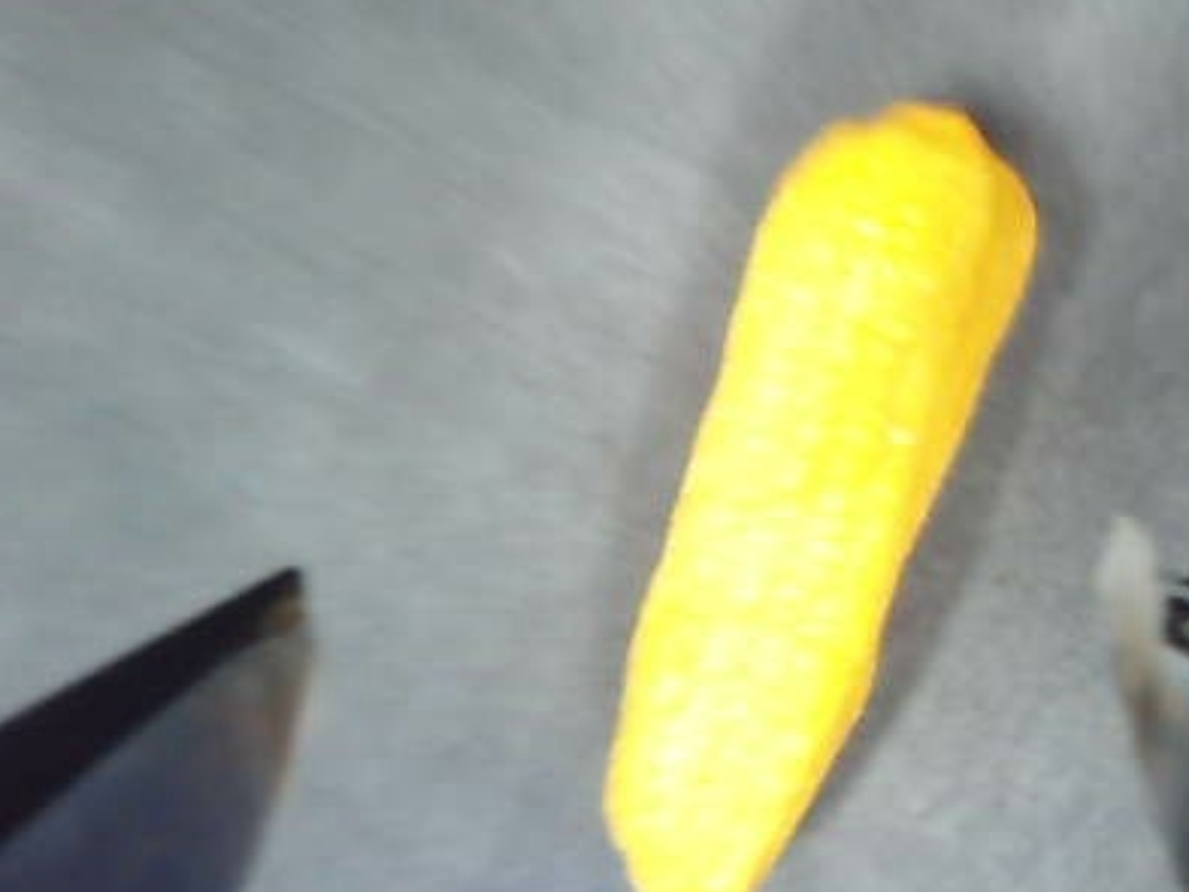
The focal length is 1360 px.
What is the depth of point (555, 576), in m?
0.249
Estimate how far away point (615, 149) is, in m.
0.252
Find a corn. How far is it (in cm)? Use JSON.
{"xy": [884, 285], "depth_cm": 20.2}
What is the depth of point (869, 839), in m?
0.236
